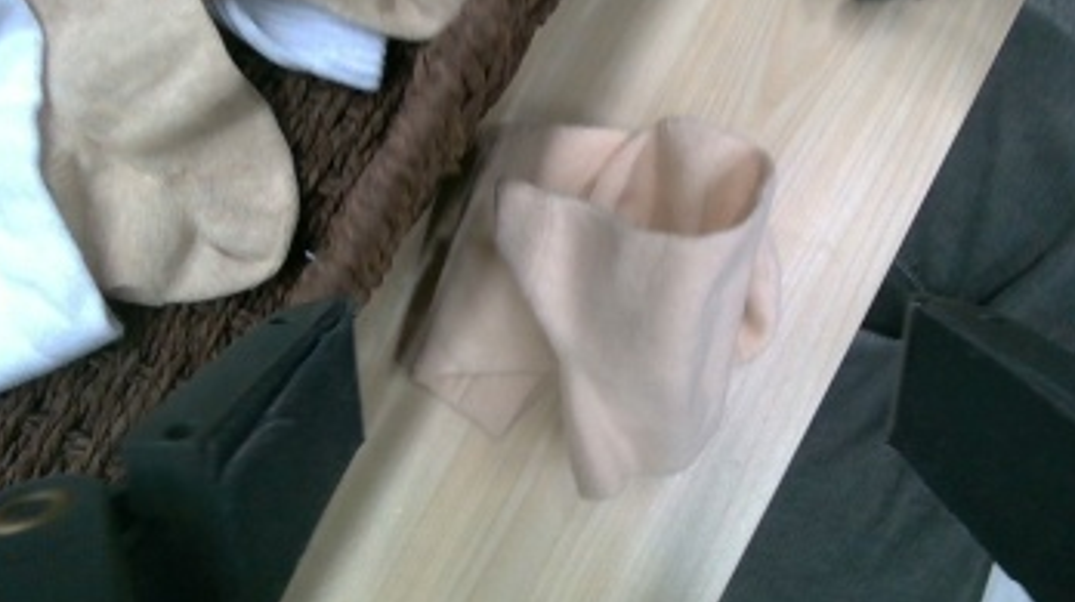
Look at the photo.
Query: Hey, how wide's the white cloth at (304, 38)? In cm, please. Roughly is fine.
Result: approx. 2 centimeters
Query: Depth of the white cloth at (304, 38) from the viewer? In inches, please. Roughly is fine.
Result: approx. 8 inches
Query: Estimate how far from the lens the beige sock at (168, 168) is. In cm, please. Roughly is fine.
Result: approx. 19 centimeters
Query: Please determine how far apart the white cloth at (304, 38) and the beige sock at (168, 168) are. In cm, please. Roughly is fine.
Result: approx. 5 centimeters
